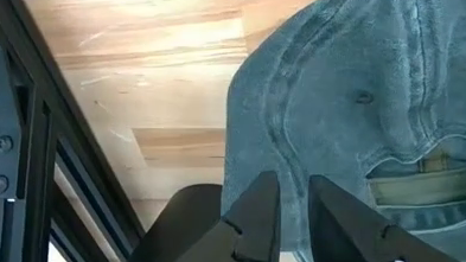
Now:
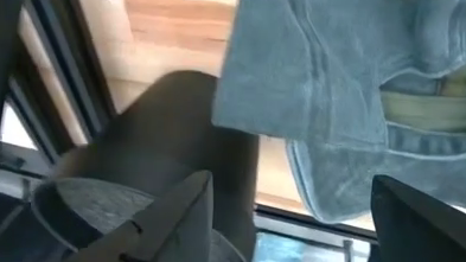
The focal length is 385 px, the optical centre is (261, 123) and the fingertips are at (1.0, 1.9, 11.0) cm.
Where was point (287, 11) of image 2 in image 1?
[268, 143]
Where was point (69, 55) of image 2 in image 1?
[93, 187]
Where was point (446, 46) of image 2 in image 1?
[413, 138]
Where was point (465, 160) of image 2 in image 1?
[461, 227]
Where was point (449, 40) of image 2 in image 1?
[414, 133]
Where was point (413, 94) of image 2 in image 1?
[398, 175]
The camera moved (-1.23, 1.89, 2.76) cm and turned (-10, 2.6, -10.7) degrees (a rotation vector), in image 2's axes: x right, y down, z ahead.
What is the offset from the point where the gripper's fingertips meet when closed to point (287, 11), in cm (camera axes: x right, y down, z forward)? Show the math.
In image 1: (268, 143)
Lens distortion: small
Without the rotation = (268, 143) rotated by (10, -2.6, 10.7) degrees = (253, 75)
Shift in y = 75 - 11 = 64 px
Pixels from centre = 75 - 123 = -48 px
Depth = (focal length · move down - pixels from centre · move ahead) / shift = (385 · 1.89 - (-48) · 2.76) / 64 = (727.65 - (-132.48)) / 64 = 860.13 / 64 = 13.4 cm
Right of the camera = (x - centre x) · depth / focal length = (287 - 261) · 13.4 / 385 = 0.9 cm
Down from the camera = (y - centre y) · depth / focal length = (11 - 123) · 13.4 / 385 = -3.9 cm
From the fingertips = (right, down, depth) - fingertips = (0.9, -3.9, 13.4) - (1.0, 1.9, 11.0) = (-0.1, -5.8, 2.4) cm
Would the fingertips close on that exact spot? no
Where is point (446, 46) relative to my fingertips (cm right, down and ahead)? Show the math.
In image 1: (413, 138)
Lens distortion: small
Without the rotation = (413, 138) rotated by (10, -2.6, 10.7) degrees = (394, 97)
Shift in x = 394 - 446 = -52 px
Pixels from centre = 394 - 261 = 133 px
Depth = (focal length · move right - pixels from centre · move ahead) / shift = (385 · (-1.23) - 133 · 2.76) / (-52) = (-473.55 - 367.08) / (-52) = -840.63 / (-52) = 16.2 cm
Right of the camera = (x - centre x) · depth / focal length = (446 - 261) · 16.2 / 385 = 7.8 cm
Down from the camera = (y - centre y) · depth / focal length = (46 - 123) · 16.2 / 385 = -3.2 cm
From the fingertips = (right, down, depth) - fingertips = (7.8, -3.2, 16.2) - (1.0, 1.9, 11.0) = (6.8, -5.1, 5.2) cm
Would the fingertips close on that exact spot? no
